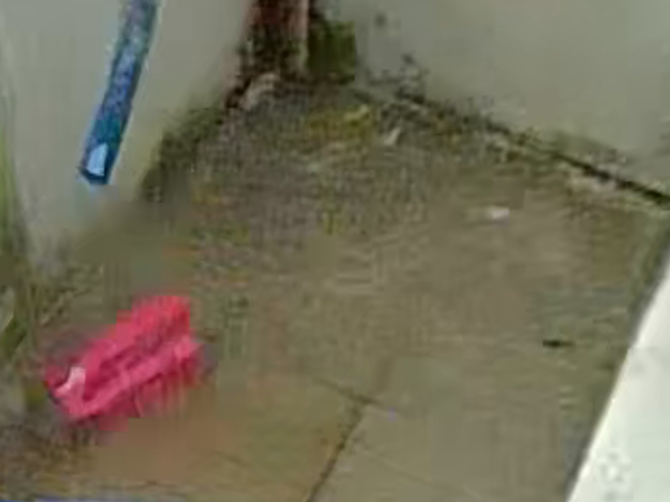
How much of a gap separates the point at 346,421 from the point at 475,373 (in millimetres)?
116

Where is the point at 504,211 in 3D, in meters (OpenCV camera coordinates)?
(0.150, -0.034, 1.118)

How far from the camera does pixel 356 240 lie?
1132mm

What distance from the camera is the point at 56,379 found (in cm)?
91.3

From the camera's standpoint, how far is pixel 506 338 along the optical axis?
3.350 ft

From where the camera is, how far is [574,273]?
106.4 centimetres

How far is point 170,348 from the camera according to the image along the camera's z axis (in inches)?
36.75

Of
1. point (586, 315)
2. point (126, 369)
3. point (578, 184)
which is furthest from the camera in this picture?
point (578, 184)

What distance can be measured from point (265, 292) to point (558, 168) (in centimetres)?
29.4

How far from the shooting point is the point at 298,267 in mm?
1109

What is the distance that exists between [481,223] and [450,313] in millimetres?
110

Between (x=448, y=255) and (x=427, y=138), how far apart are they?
146 millimetres

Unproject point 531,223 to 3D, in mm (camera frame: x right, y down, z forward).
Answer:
(173, -23, 1110)

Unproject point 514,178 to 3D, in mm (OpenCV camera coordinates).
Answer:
(162, -65, 1149)

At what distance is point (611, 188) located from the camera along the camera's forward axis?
1.132 meters

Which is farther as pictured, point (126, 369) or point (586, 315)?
point (586, 315)

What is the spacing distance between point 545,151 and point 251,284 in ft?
0.990

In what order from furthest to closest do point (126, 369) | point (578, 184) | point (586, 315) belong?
point (578, 184), point (586, 315), point (126, 369)

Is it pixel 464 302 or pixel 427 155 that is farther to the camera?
pixel 427 155

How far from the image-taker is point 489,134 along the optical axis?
3.874 feet

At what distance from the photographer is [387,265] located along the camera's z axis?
1088mm

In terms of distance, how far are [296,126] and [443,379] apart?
1.193ft
